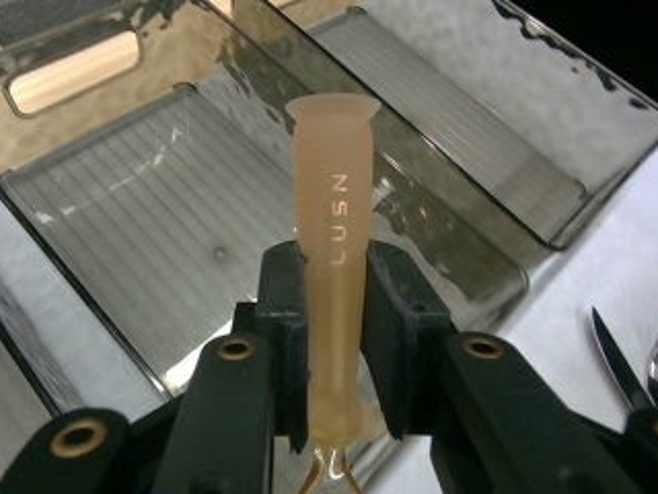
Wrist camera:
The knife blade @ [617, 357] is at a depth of 0.283 m.
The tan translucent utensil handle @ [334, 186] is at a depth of 0.082 m.
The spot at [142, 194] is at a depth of 0.274 m.
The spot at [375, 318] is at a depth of 0.085 m.
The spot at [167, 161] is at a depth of 0.289 m.
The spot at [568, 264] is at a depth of 0.319 m.
